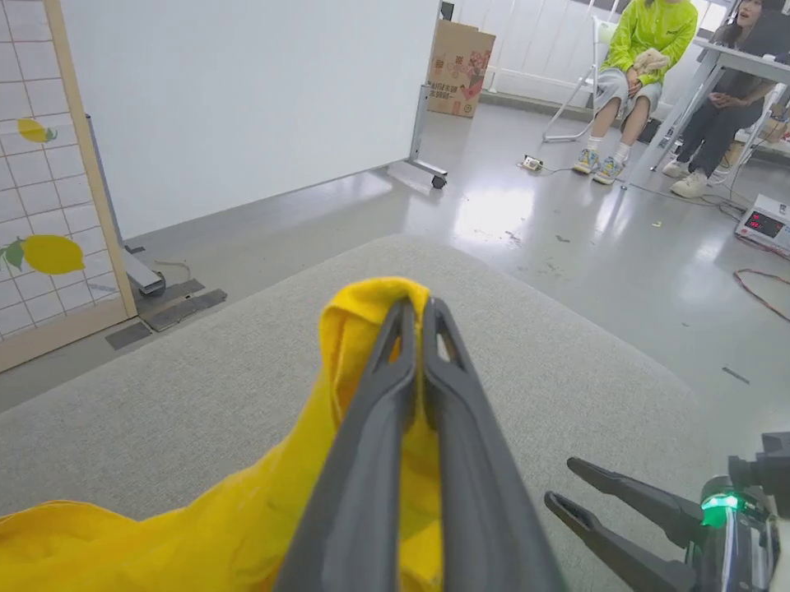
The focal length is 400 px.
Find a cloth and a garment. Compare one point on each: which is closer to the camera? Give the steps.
Cloth: pixel (661, 23), depth ≈ 219.9 cm
Garment: pixel (708, 134), depth ≈ 249.5 cm
Compare the depths: 219.9 < 249.5
Closer: cloth
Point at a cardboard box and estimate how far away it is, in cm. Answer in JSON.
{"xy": [463, 46], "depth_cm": 251.6}
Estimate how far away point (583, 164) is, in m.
2.31
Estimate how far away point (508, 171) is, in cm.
211.0
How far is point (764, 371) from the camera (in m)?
1.21
